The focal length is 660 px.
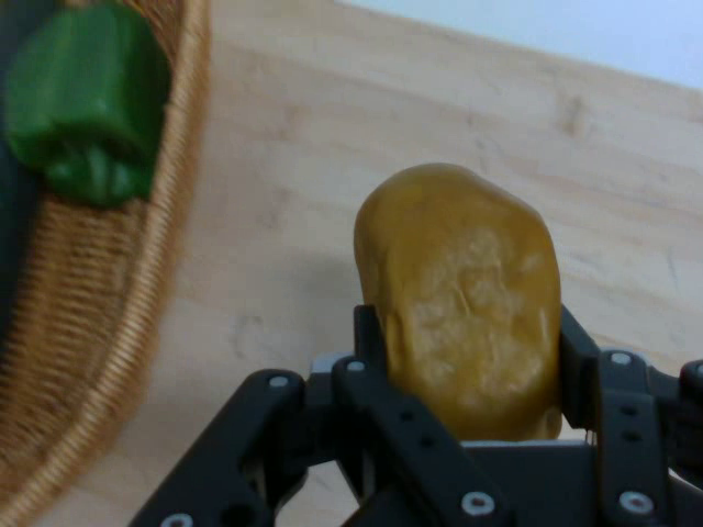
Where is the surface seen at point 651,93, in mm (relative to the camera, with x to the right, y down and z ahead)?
(157, -89, 352)

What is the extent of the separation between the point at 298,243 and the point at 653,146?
0.610 ft

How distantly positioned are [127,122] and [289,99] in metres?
0.099

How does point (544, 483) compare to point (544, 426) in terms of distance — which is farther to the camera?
point (544, 426)

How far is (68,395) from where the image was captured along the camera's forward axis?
30.1 centimetres

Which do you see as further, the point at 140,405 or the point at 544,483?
the point at 140,405

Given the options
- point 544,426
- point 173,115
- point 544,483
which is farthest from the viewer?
point 173,115

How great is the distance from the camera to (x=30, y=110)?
28.3 cm

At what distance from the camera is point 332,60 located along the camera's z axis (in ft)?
1.196

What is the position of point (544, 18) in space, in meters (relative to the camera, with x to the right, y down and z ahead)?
(0.105, -0.134, 0.365)

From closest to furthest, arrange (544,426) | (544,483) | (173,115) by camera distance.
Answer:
1. (544,483)
2. (544,426)
3. (173,115)

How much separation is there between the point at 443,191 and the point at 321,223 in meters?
0.162

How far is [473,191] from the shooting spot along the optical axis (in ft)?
0.565

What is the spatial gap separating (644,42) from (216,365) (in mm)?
279

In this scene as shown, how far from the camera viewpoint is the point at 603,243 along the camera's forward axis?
320mm

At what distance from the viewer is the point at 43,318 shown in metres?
0.313

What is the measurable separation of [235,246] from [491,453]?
230 mm

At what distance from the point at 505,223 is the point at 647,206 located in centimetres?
19.5

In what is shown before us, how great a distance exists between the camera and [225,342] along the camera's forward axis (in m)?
0.306

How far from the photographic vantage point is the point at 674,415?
0.453 ft

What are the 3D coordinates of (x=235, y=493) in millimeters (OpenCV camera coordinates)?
(-18, 36, 104)

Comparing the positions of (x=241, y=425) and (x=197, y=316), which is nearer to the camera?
(x=241, y=425)

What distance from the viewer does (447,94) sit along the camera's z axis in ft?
1.166
